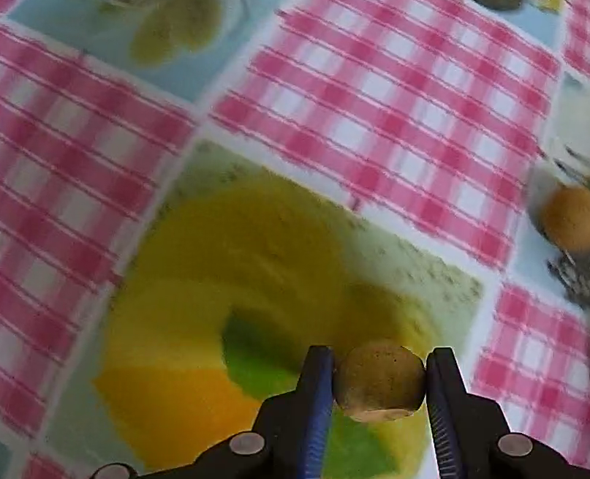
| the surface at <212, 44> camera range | 165 millimetres |
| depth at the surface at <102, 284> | 135 millimetres |
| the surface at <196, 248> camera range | 142 millimetres |
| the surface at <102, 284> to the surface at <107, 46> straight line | 95 millimetres |
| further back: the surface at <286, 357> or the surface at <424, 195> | the surface at <424, 195> |
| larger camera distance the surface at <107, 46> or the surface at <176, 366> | the surface at <107, 46> |
